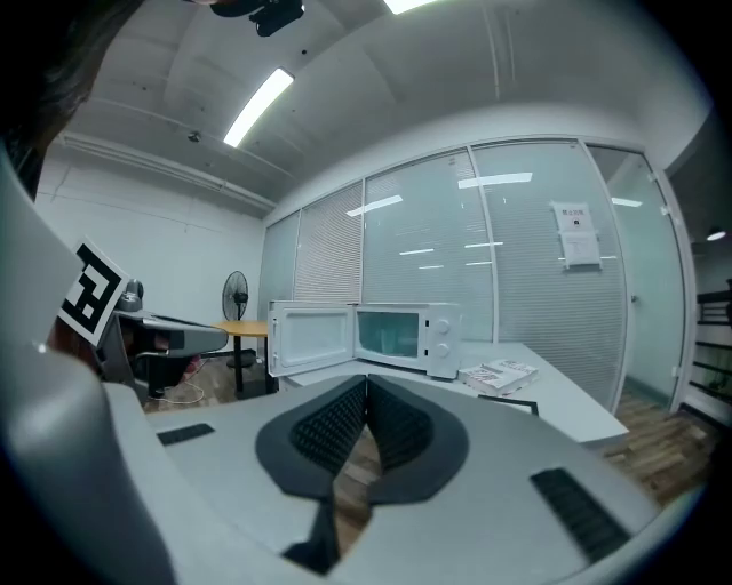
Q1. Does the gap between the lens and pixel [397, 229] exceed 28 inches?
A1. Yes.

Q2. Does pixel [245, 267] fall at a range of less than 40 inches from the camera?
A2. No.

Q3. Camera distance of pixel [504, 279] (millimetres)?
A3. 978 millimetres.

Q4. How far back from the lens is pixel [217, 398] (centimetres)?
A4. 122.6 centimetres.

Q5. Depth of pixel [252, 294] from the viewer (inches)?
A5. 106.7 inches.

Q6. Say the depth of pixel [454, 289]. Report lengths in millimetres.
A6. 1162 millimetres.

